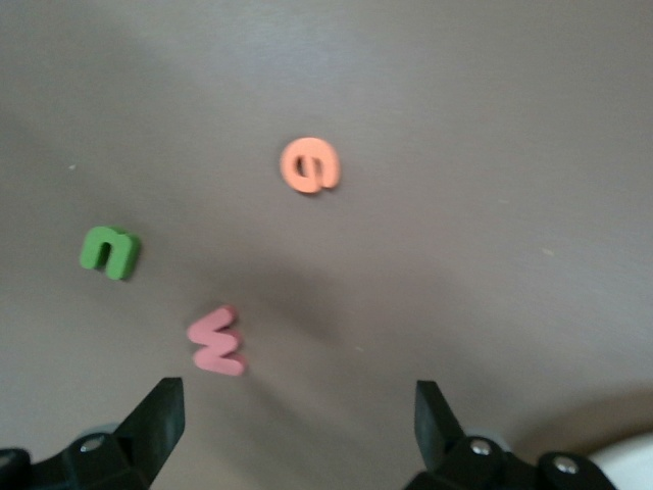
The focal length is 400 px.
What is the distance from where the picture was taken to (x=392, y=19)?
0.181 m

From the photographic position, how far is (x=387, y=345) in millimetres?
202

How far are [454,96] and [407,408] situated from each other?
0.518 ft

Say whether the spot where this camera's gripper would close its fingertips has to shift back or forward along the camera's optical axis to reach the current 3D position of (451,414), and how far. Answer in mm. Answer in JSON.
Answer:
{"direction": "back", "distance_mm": 41}

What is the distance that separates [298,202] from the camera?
19.5 centimetres

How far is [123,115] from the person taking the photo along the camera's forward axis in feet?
0.635

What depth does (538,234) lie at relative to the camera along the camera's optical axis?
190mm

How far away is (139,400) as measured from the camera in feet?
0.704

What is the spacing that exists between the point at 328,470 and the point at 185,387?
0.090 meters

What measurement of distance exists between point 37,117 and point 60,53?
3.4 cm

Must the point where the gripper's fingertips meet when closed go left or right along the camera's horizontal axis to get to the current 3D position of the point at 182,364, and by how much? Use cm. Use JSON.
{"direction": "left", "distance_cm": 6.8}

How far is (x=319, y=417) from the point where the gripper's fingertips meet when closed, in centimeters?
5.6

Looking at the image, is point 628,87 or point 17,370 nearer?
point 628,87

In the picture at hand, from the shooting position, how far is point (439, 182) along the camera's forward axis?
0.190 metres

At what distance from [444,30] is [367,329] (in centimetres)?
14.7

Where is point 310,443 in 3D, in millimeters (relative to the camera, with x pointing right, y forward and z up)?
(-10, 212, -106)

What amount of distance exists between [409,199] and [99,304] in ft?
0.559

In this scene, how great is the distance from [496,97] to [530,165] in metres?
0.036

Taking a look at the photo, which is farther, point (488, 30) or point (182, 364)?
point (182, 364)

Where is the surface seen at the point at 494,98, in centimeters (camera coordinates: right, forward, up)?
(7.7, 18.3, 6.9)

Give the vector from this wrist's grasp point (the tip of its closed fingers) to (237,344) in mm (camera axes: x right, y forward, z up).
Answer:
(-36, 37, 10)

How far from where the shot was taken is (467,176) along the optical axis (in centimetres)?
18.8

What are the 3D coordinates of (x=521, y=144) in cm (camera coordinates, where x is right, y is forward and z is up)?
(9.1, 18.5, 4.8)

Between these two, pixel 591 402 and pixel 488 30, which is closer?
pixel 488 30

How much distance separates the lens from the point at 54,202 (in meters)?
0.202
